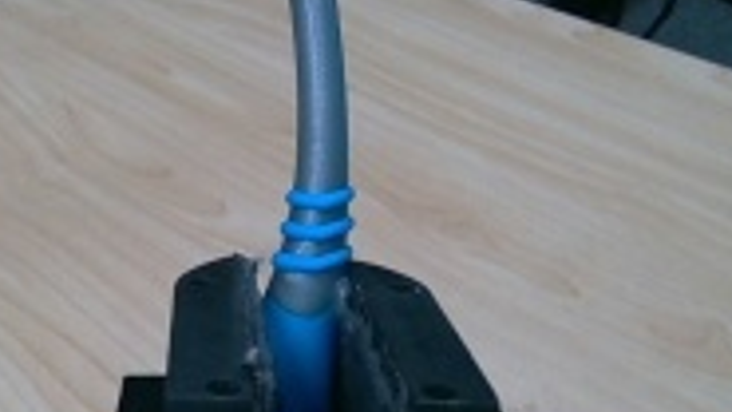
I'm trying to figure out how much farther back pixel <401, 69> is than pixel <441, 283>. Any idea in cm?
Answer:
about 12.2 cm
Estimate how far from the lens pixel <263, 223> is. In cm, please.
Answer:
about 38.6 cm
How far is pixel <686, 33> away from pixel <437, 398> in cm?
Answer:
about 179.7 cm
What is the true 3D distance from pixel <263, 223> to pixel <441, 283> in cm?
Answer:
about 8.5 cm
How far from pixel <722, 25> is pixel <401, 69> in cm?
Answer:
about 145.8 cm
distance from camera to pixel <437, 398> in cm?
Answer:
about 7.8 cm
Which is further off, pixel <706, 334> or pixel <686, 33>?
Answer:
pixel <686, 33>
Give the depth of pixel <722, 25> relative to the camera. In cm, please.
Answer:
about 176.8 cm
